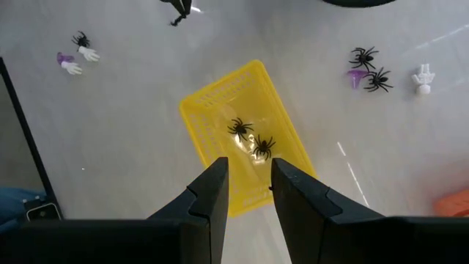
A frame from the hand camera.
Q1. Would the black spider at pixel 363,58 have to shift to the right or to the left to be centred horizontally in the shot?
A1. left

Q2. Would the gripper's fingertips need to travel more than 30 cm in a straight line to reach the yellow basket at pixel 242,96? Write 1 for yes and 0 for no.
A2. 0

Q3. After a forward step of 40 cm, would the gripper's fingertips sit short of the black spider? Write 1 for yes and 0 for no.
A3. 0

